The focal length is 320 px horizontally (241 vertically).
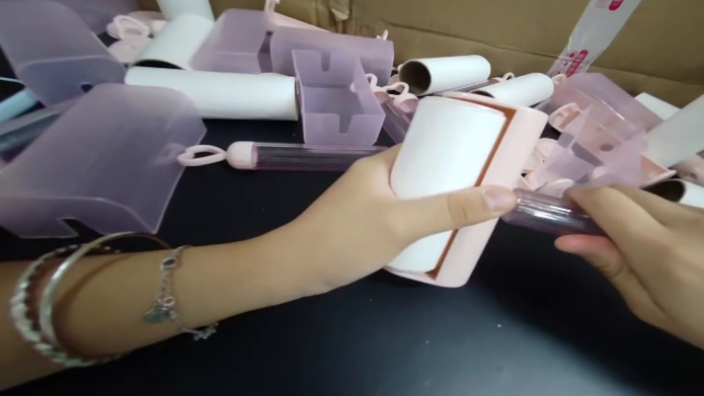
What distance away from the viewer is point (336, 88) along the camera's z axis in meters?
0.29

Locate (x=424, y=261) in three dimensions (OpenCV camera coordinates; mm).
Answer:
(36, 40, 157)

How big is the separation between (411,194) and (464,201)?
28 mm

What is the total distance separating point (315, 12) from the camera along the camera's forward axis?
30.9 centimetres

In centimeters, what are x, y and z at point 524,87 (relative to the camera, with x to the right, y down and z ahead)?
(16.6, -14.0, 27.3)

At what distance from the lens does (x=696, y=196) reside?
195 millimetres

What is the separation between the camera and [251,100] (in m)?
0.24

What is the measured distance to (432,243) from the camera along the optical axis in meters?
0.15

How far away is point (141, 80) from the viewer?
0.22 m

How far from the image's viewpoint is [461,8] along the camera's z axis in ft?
0.90

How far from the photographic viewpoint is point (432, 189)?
0.461 ft

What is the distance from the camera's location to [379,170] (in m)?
0.15

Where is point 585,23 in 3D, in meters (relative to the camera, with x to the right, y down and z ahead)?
(0.225, -0.224, 0.255)
